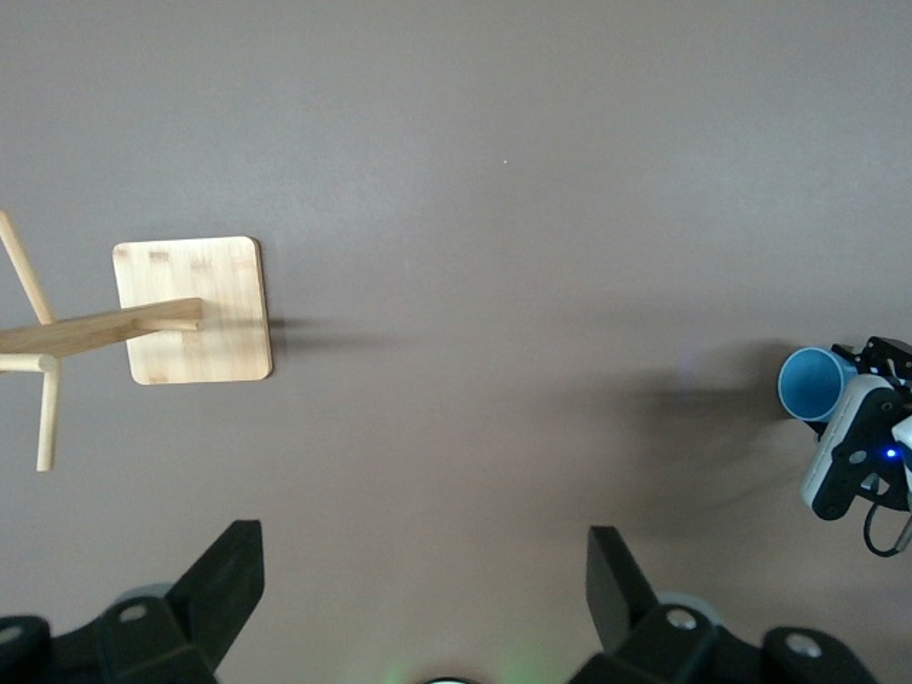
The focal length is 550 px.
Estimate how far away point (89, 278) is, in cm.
61.6
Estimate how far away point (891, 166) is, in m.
0.576
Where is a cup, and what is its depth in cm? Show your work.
Location: (812, 384)
Opposite edges: (792, 415), (830, 351)
Apparent size = √((830 − 792)² + (415 − 351)²) = 74 px
Physical size ≈ 7.3 cm
Distance from the camera = focal length × physical size / apparent size = 550 × 7.3 / 74 = 54.3 cm
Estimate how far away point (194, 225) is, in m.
0.603
